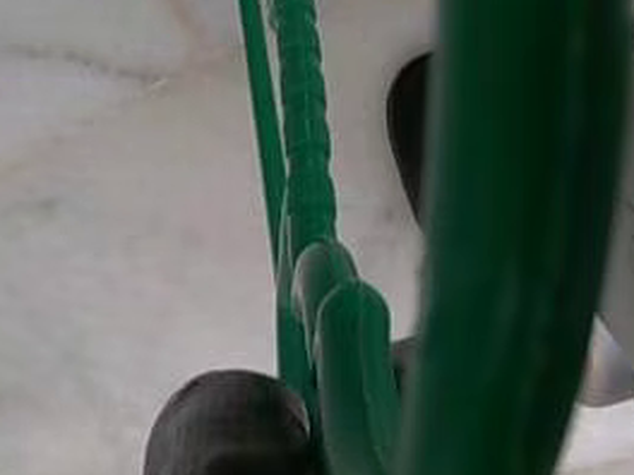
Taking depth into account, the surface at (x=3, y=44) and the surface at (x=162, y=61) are 10 cm apart.
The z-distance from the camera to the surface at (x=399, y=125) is 61 cm.
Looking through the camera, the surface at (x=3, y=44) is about 63 cm away.
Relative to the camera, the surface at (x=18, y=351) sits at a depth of 67 cm.
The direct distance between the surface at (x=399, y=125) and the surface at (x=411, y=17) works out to 6 cm.
